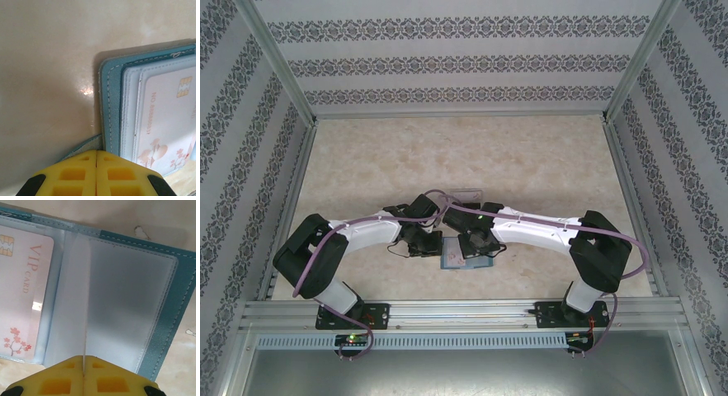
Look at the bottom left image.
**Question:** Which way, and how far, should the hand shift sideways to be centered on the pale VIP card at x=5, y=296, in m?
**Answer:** 0.050 meters to the left or so.

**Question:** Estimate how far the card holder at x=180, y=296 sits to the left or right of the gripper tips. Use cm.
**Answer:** Should be 6.0 centimeters to the right.

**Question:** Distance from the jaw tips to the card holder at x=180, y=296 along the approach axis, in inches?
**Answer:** That'd be 1.4 inches.

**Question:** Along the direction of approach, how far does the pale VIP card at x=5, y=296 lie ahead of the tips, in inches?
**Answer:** 1.6 inches in the pointing direction.

